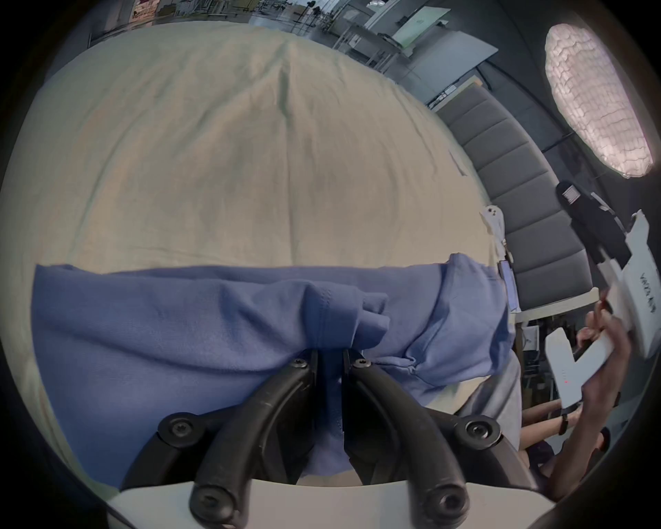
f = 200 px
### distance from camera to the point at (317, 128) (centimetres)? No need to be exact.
Roughly 19 cm.

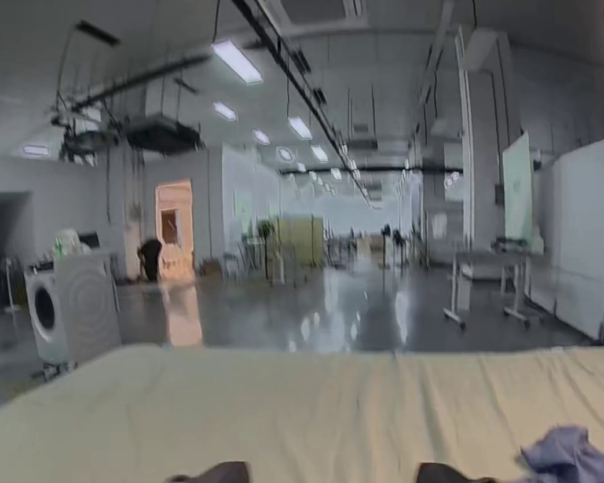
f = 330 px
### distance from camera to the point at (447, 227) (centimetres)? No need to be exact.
Roughly 673 cm.

